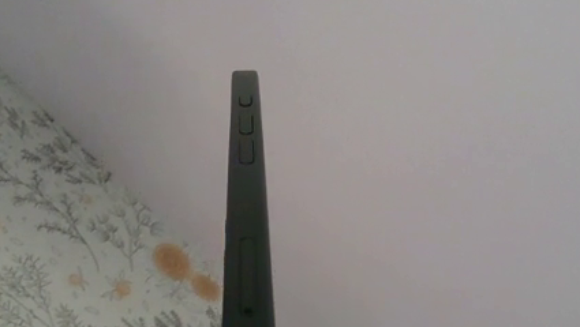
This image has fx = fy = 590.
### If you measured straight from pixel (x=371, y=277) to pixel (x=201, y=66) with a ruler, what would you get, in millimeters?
Looks like 232 millimeters.

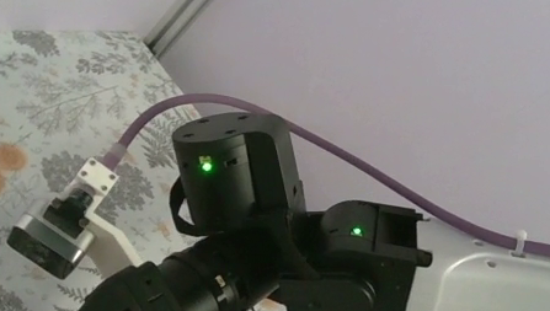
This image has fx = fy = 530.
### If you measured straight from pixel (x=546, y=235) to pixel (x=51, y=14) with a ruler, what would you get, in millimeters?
Looks like 662 millimeters.

